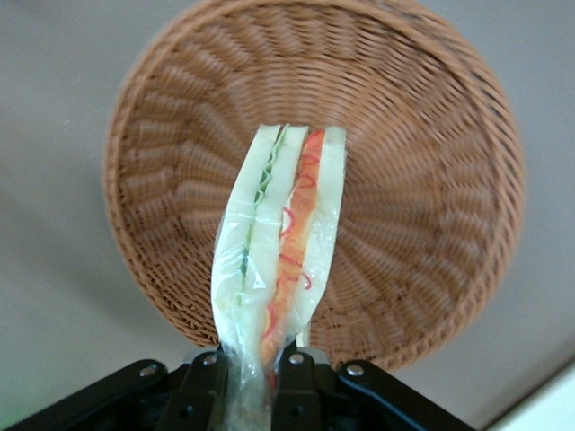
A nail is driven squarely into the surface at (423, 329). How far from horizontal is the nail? 28°
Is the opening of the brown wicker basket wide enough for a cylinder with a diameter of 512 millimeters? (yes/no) No
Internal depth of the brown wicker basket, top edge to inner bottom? 44 millimeters
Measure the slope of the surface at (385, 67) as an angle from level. 65°
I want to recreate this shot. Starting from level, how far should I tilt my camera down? 70°
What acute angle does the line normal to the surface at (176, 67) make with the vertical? 60°
